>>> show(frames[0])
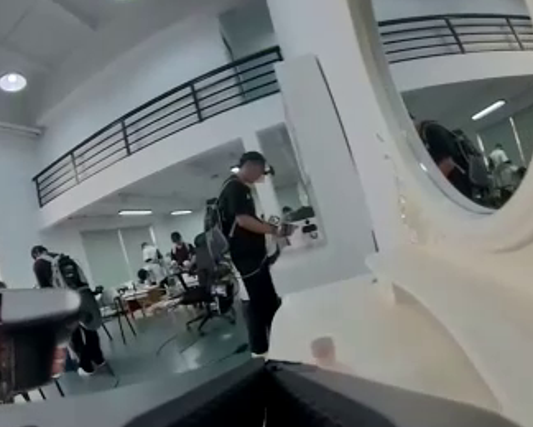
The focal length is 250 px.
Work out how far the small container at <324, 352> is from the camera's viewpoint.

The depth is 28 centimetres.

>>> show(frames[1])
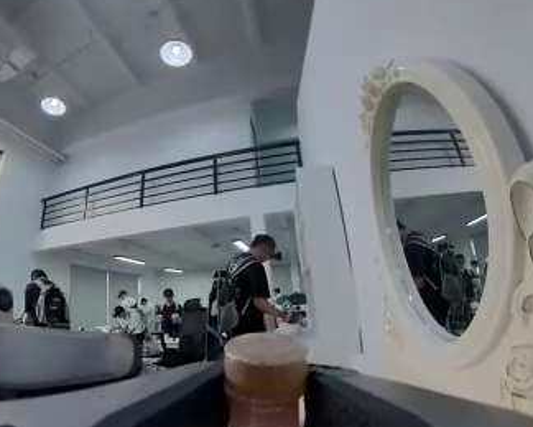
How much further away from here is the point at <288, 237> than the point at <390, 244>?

It's 379 centimetres farther away.

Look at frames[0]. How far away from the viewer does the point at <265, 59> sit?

It's 371 centimetres away.

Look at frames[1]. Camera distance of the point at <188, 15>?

Around 383 centimetres.

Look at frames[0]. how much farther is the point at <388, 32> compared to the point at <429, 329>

That's about 9 centimetres.

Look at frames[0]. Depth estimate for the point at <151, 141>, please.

Somewhere near 403 centimetres.

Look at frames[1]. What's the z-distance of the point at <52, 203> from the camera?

Approximately 487 centimetres.

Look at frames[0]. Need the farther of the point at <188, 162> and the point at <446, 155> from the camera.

The point at <188, 162> sits farther back.

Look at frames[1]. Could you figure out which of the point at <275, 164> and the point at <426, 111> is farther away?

The point at <275, 164> is more distant.

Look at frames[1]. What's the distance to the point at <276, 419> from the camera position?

The point at <276, 419> sits about 8 centimetres away.

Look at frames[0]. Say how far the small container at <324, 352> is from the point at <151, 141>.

approx 451 centimetres

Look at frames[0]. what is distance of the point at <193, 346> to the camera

I'd estimate 232 centimetres.

